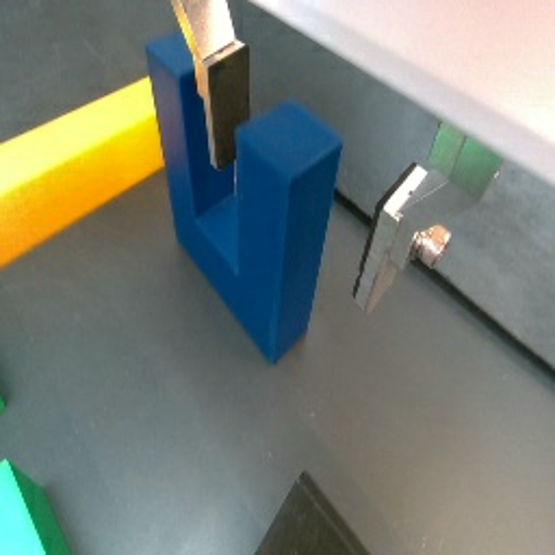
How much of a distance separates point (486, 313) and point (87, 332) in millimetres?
243

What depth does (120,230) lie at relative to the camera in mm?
238

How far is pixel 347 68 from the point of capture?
0.860 feet

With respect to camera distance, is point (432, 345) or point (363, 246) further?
point (363, 246)

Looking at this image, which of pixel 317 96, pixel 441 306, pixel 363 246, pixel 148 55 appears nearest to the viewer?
pixel 148 55

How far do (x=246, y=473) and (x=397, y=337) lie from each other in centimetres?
11.0

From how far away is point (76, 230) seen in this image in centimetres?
23.5

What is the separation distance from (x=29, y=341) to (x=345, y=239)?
0.206 m

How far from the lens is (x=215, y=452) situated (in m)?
0.169

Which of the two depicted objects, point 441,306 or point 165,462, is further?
point 441,306

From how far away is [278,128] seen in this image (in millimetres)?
132

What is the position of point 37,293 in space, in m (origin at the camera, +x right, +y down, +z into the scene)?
(-0.144, 0.006, 0.208)

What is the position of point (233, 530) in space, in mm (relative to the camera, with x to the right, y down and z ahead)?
(-17, 85, 153)

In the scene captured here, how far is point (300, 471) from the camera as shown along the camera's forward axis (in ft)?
0.548

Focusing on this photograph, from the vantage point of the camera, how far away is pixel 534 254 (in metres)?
0.202

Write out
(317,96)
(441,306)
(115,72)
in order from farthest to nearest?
(115,72) > (317,96) > (441,306)

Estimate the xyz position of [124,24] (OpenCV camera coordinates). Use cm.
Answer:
(-13.0, -17.1, 30.0)

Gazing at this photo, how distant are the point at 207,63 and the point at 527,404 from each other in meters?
0.219

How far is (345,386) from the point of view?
19.1cm

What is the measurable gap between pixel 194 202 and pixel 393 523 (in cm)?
15.9

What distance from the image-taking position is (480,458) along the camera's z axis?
17.5cm

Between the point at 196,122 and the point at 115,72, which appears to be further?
the point at 115,72

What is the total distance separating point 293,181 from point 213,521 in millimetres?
119
